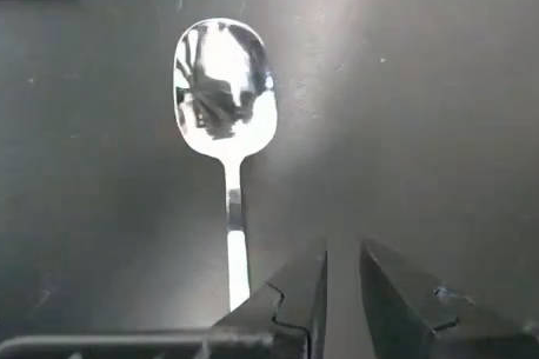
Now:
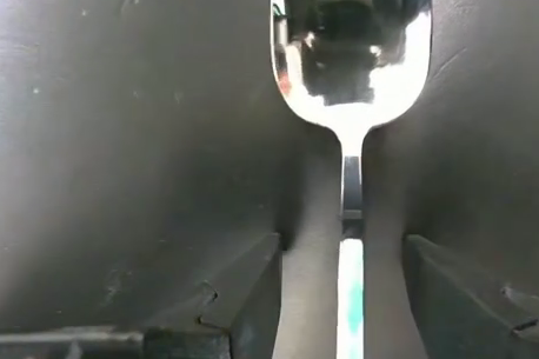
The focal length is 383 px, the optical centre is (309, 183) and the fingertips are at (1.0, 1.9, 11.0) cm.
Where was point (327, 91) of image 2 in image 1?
[213, 130]
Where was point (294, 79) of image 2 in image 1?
[191, 128]
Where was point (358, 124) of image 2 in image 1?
[235, 153]
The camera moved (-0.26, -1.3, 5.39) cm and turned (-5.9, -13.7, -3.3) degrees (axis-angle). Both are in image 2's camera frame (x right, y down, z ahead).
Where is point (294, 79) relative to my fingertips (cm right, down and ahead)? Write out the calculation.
In image 1: (191, 128)
Lens distortion: small
Without the rotation = (191, 128) rotated by (5.9, 13.7, 3.3) degrees = (289, 86)
Parallax in y = 86 - 79 = 7 px, too small to triangulate
Depth by eye ≈ 9.3 cm
Right of the camera = (x - centre x) × depth / focal length = (294 - 309) × 9.3 / 383 = -0.4 cm
Down from the camera = (y - centre y) × depth / focal length = (79 - 183) × 9.3 / 383 = -2.5 cm
From the fingertips = (right, down, depth) - fingertips = (-0.4, -2.5, 9.3) - (1.0, 1.9, 11.0) = (-1.4, -4.4, -1.7) cm
Between the fingers? no
